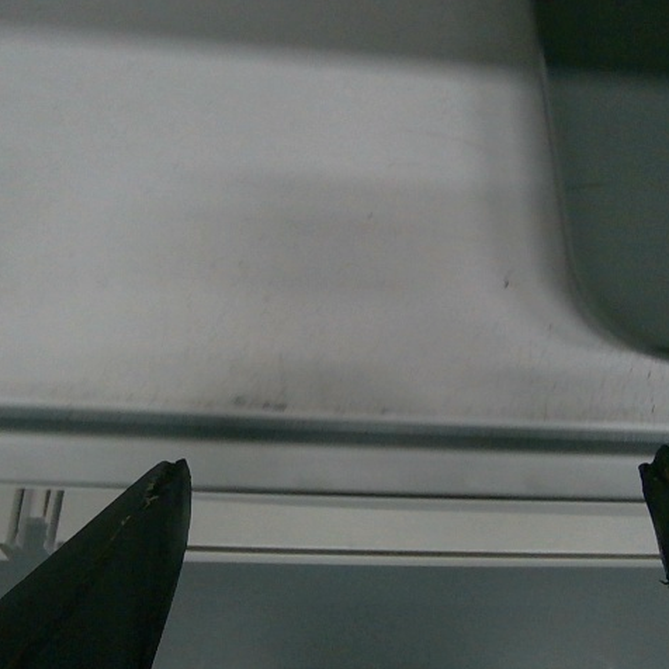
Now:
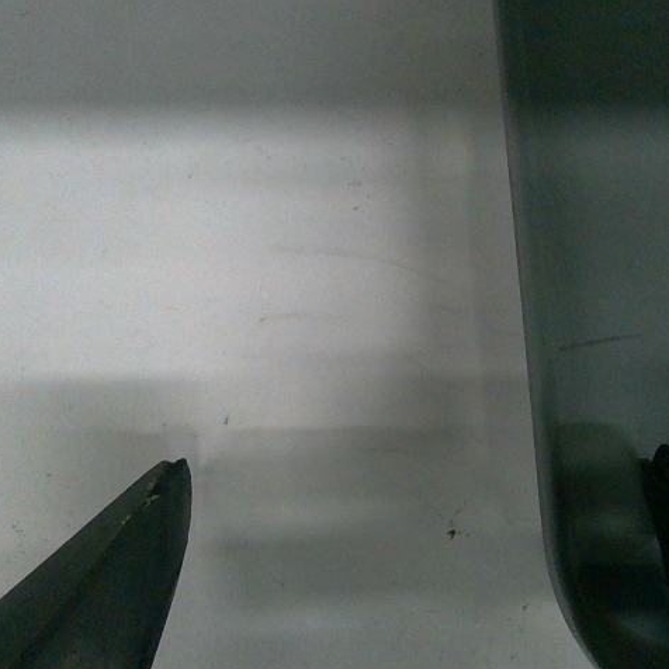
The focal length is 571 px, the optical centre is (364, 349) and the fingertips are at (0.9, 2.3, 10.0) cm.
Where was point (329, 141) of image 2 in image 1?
[427, 77]
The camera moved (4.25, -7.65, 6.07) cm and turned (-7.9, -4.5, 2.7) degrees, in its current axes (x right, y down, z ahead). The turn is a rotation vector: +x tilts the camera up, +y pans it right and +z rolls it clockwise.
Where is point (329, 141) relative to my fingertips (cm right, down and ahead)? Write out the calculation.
Match in image 1: (427, 77)
Lens distortion: small
Corrected for the turn = (427, 77) rotated by (7.9, 4.5, -2.7) degrees = (464, -35)
Parallax in y = -35 − 141 = -176 px
Pixels from centre = -35 − 349 = -384 px
Depth = (focal length × move down − pixels from centre × move ahead) / parallax = (571 × (-7.65) − (-384) × 6.07) / (-176) = (-4368.15 − (-2330.88)) / (-176) = -2037.27 / (-176) = 11.6 cm
Right of the camera = (x − centre x) × depth / focal length = (329 − 364) × 11.6 / 571 = -0.7 cm
Down from the camera = (y − centre y) × depth / focal length = (141 − 349) × 11.6 / 571 = -4.2 cm
Offset = (right, down, depth) − fingertips = (-0.7, -4.2, 11.6) − (0.9, 2.3, 10.0) = (-1.6, -6.5, 1.6) cm
Between the fingers? no
